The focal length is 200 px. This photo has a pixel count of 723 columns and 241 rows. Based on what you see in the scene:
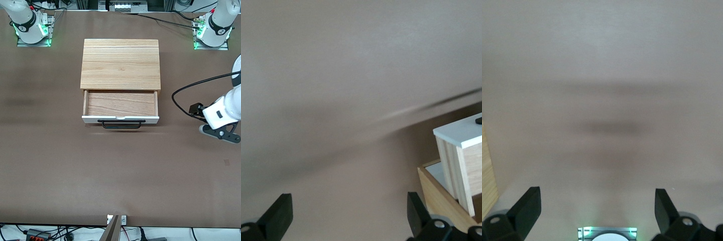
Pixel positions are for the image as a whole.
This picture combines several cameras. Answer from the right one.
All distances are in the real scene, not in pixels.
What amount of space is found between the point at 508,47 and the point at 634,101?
12.73 inches

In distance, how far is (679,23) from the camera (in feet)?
1.39

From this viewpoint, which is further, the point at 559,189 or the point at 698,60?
the point at 559,189

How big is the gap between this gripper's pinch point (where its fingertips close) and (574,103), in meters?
0.36

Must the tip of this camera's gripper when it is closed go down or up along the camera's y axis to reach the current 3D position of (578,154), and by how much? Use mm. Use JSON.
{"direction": "down", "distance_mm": 36}

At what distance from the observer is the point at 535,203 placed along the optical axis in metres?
0.14

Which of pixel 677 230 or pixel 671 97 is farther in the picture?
pixel 671 97

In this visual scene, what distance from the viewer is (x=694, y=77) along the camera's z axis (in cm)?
46.2

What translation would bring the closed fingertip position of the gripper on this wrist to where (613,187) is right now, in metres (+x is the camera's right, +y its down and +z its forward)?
(0.037, 0.143, 0.419)

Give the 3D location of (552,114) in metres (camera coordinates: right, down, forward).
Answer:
(-0.130, -0.016, 0.510)

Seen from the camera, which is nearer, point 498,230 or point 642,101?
point 498,230

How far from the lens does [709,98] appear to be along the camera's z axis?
47.8 cm

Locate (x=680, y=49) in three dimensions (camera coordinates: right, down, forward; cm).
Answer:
(18.1, -16.6, 44.2)

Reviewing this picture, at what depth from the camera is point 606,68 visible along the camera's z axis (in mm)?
464

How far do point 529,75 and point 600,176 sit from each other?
0.33 m

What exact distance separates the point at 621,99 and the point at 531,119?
0.24 metres

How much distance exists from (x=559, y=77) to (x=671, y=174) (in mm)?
410

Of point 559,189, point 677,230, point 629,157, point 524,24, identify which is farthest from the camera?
point 559,189

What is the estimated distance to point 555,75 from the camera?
1.562 feet

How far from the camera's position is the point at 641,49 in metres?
0.45

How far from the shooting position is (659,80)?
1.538ft

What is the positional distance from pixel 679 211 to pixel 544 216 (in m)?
0.43

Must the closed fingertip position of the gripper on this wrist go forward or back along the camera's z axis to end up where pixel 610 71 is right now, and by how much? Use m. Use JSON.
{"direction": "forward", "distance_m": 0.303}

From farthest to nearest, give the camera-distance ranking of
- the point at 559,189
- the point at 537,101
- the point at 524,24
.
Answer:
the point at 559,189 > the point at 537,101 > the point at 524,24

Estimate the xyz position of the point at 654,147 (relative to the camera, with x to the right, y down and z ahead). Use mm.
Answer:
(144, 74, 531)

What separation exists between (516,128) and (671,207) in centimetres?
49.5

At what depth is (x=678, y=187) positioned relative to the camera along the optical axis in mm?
573
